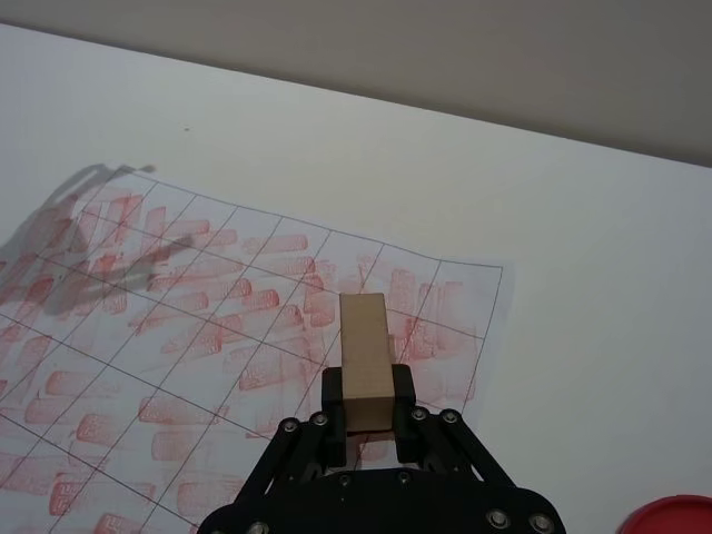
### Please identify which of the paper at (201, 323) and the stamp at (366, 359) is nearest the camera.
the stamp

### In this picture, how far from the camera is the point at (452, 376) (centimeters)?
about 19.8cm

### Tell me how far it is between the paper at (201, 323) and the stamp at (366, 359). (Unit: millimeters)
about 107mm

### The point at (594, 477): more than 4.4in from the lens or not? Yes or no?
yes

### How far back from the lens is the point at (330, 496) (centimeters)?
about 10.5cm

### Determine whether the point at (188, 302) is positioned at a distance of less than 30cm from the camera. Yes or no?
yes

